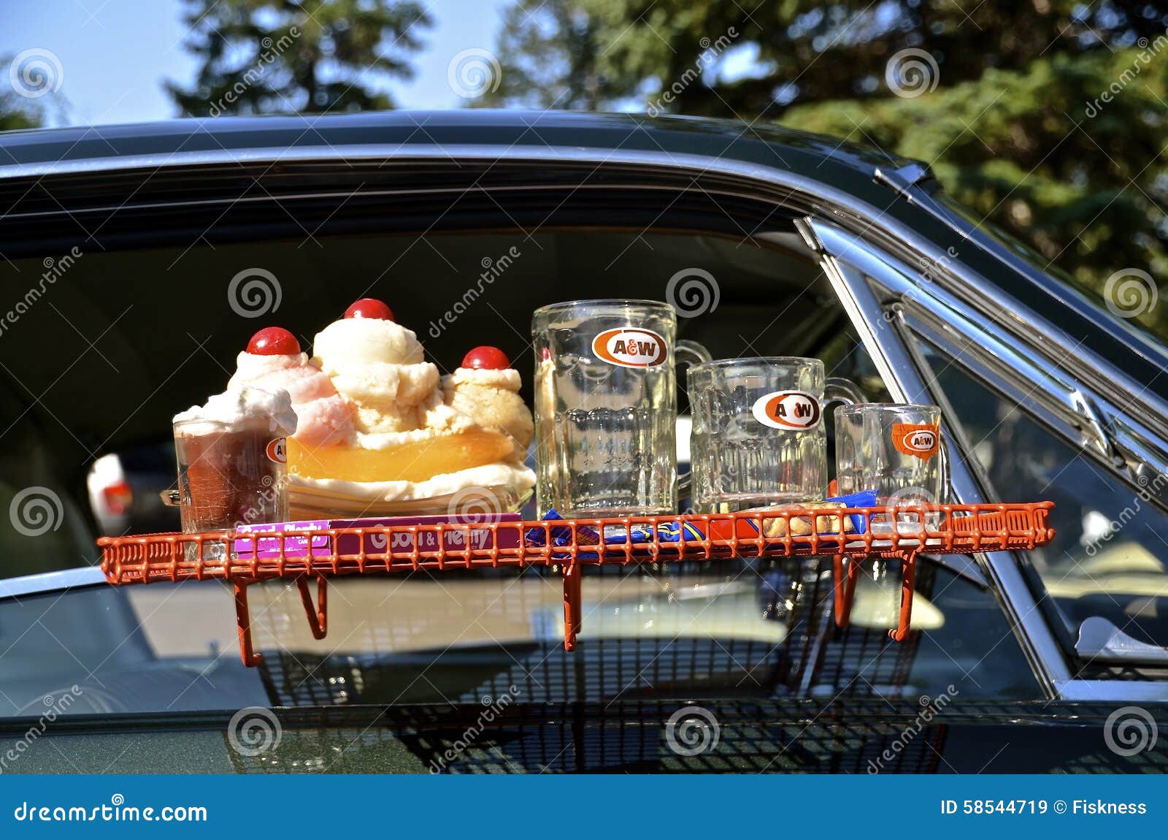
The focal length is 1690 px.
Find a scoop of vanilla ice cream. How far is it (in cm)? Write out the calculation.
Position in the image: (379, 373)
Opposite edges: (328, 325), (424, 417)
Size in pixels = √((424 − 328)² + (417 − 325)²) = 133 px
True size ≈ 9.6 cm
Depth = focal length × true size / size in pixels = 1690 × 9.6 / 133 = 122.0 cm
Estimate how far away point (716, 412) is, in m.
1.21
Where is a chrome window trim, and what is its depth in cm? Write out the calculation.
Position in the image: (961, 478)
Opposite edges: (815, 218), (1056, 695)
Size in pixels = √((1056 − 815)² + (695 − 218)²) = 534 px
True size ≈ 39.5 cm
Depth = focal length × true size / size in pixels = 1690 × 39.5 / 534 = 125.0 cm
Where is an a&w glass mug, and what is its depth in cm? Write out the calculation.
Position in the image: (606, 405)
Opposite edges: (601, 516), (611, 300)
Size in pixels = √((611 − 601)² + (516 − 300)²) = 216 px
True size ≈ 15.5 cm
Depth = focal length × true size / size in pixels = 1690 × 15.5 / 216 = 121.3 cm
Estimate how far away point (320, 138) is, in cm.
130.1
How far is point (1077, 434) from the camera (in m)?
1.20
